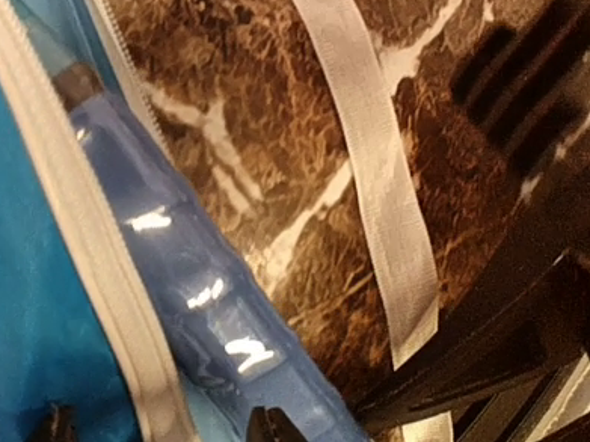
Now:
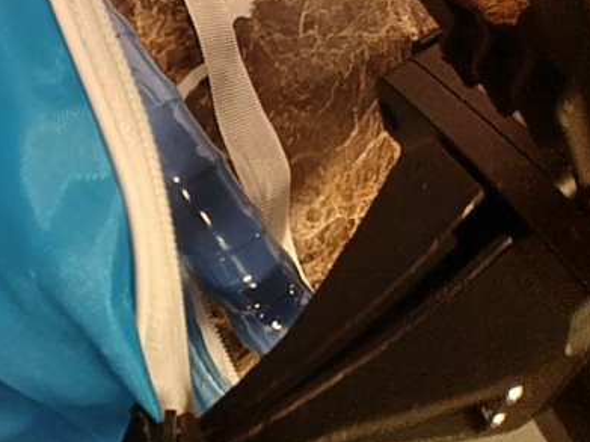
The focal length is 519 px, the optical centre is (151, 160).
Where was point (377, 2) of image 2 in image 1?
hidden
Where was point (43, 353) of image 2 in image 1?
out of view
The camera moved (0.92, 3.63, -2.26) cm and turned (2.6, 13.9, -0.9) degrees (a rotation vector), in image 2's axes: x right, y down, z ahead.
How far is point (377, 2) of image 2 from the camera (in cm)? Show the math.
In image 1: hidden, so can't triangulate
Depth by eye ≈ 23.1 cm
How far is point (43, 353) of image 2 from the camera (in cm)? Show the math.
In image 1: out of view, so can't triangulate
Depth by eye ≈ 8.6 cm
